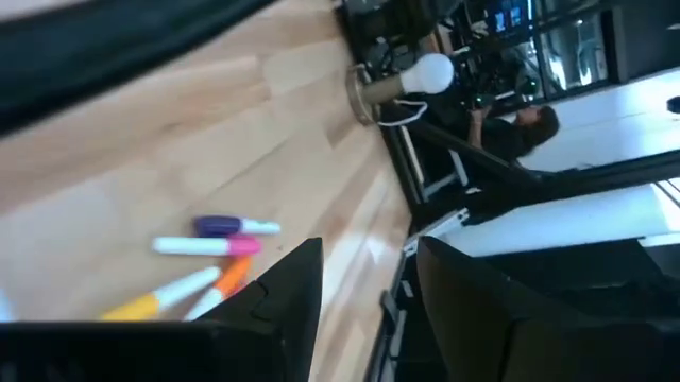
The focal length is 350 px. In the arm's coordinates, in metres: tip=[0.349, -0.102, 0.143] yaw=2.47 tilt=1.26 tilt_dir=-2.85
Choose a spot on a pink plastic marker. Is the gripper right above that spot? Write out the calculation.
Pink plastic marker: at (241, 245)
Spot straight below the gripper: (100, 308)
Offset right in the picture ≈ 0.075 m
Offset up in the picture ≈ 0.061 m
Picture right, in the arm's axes = (cos(yaw), sin(yaw)) = (cos(2.47), sin(2.47)) = (-0.783, 0.622)
Picture up, in the arm's axes = (-sin(yaw), cos(yaw)) = (-0.622, -0.783)
Move = offset right × picture right + offset up × picture up = 0.075 × (-0.783, 0.622) + 0.061 × (-0.622, -0.783) = (-0.097, -0.001) m
Goal = tip + move = (0.349, -0.102) + (-0.097, -0.001) = (0.252, -0.103) m
Length of the move = √((-0.097)² + (-0.001)²) = 0.097 m
Lined up (within 0.02 m)? 0.097 ≥ 0.02, so no
